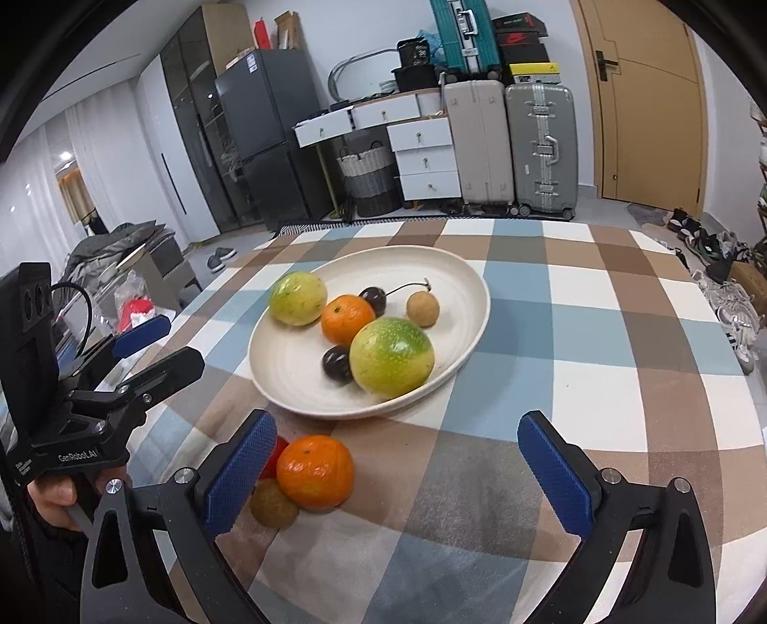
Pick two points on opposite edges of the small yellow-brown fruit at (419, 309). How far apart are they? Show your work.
Actual size ≈ 2.5 cm
Opposite edges: (406, 309), (439, 309)
Apparent size = 439 − 406 = 33 px
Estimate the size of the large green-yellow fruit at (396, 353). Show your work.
Actual size ≈ 4.9 cm
Opposite edges: (353, 375), (428, 338)
Apparent size = √((428 − 353)² + (375 − 338)²) = 84 px
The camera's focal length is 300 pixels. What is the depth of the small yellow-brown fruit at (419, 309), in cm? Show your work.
Depth = focal length × actual size ÷ apparent size = 300 × 2.5 ÷ 33 = 22.7 cm
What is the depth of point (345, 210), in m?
1.961
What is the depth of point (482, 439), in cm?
15.4
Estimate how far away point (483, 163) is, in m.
1.329
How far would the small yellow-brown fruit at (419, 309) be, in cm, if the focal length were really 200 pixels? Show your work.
Depth = focal length × actual size ÷ apparent size = 200 × 2.5 ÷ 33 = 15.2 cm
